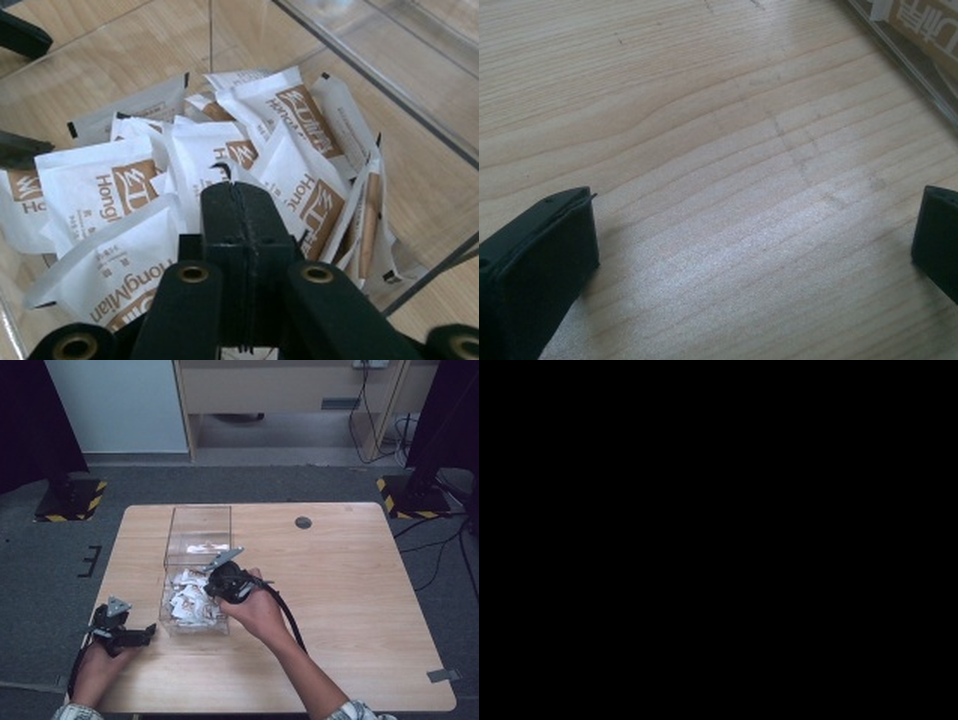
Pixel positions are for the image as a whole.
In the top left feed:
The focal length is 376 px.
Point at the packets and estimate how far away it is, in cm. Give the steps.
Location: (95, 185)
Endpoints: (48, 207), (151, 183)
Apparent size = √((151 − 48)² + (207 − 183)²) = 106 px
Actual size ≈ 4.3 cm
Depth = focal length × actual size ÷ apparent size = 376 × 4.3 ÷ 106 = 15.3 cm
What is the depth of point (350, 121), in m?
0.163
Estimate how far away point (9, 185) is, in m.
0.164
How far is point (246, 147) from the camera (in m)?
0.171
